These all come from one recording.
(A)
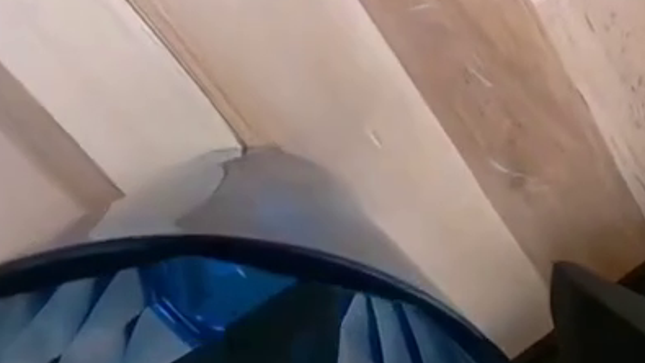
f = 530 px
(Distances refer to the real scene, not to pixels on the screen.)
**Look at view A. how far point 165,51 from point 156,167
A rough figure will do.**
About 34 millimeters.

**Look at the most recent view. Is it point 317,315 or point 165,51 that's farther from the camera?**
It would be point 165,51.

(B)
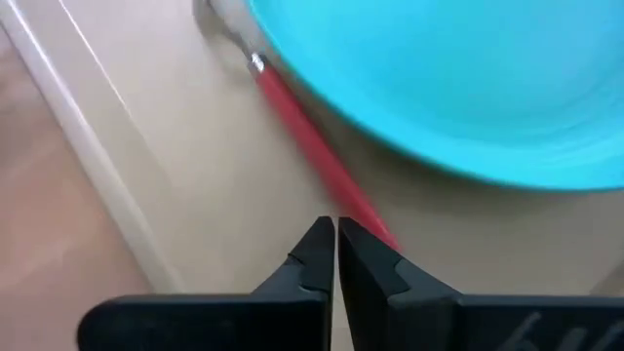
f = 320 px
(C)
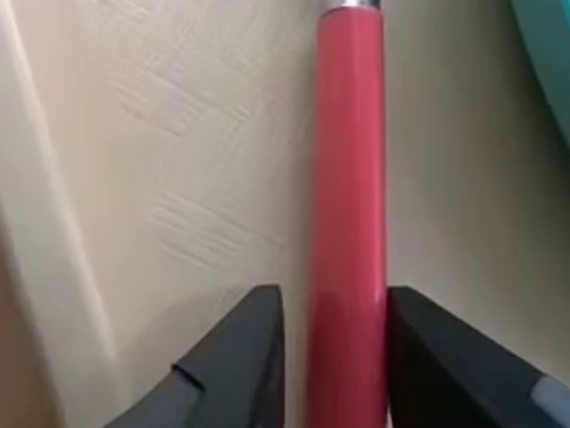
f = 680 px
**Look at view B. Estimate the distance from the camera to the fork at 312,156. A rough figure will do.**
It's roughly 142 millimeters from the lens.

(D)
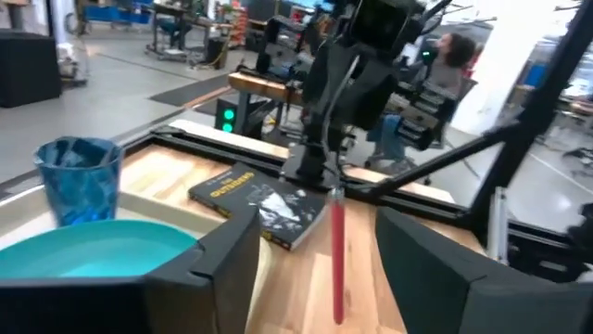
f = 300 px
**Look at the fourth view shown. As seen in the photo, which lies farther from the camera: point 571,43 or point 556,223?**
Point 556,223 is more distant.

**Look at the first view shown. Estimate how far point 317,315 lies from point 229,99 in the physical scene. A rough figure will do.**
Close to 92 millimeters.

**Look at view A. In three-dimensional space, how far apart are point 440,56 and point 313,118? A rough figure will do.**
Just about 42 millimeters.

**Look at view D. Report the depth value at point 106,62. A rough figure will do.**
It's 4542 millimeters away.

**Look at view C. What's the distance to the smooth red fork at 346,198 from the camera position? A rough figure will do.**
Its depth is about 103 millimeters.

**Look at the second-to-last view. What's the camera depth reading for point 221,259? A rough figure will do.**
108 millimeters.

